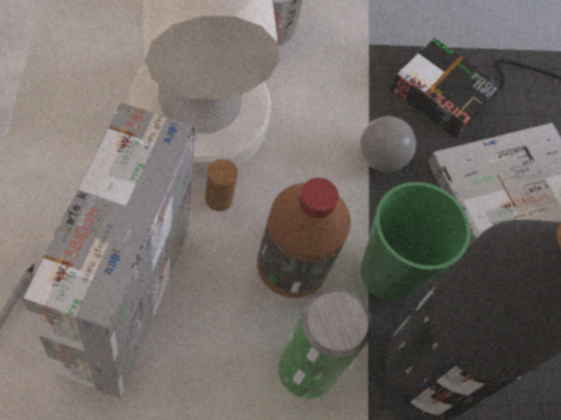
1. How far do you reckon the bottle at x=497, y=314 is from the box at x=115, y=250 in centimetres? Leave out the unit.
24.7
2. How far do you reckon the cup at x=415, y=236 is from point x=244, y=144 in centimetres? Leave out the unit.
18.5
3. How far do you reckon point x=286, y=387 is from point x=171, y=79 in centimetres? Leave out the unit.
28.1
